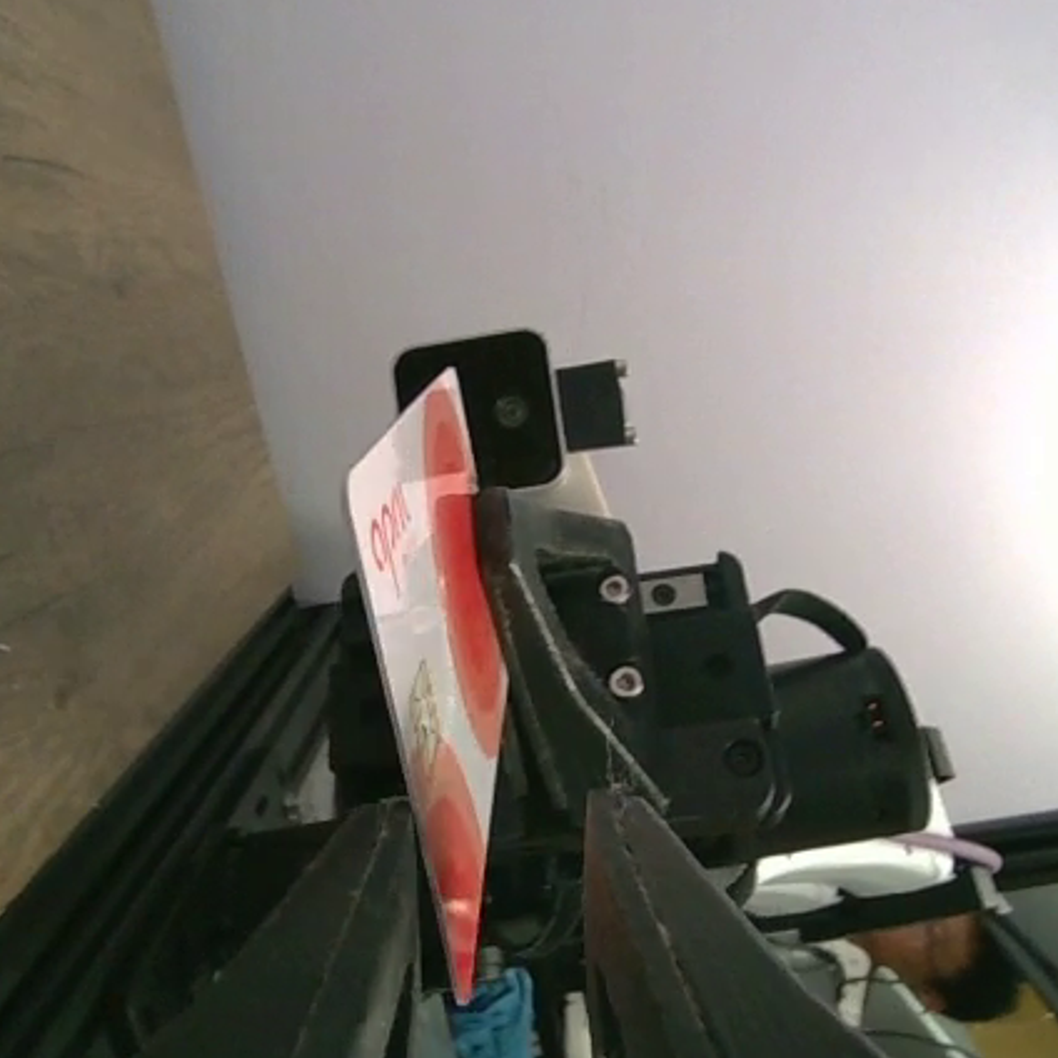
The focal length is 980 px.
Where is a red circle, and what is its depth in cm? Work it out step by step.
Position in the image: (450, 532)
Endpoints: (432, 390), (493, 757)
Apparent size = √((493 - 432)² + (757 - 390)²) = 372 px
Real size ≈ 5.2 cm
Depth = focal length · real size / apparent size = 980 · 5.2 / 372 = 13.7 cm
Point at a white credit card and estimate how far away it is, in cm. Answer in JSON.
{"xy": [412, 487], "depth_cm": 11.8}
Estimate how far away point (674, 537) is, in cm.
70.9
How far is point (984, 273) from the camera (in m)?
0.657
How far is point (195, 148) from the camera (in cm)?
66.6
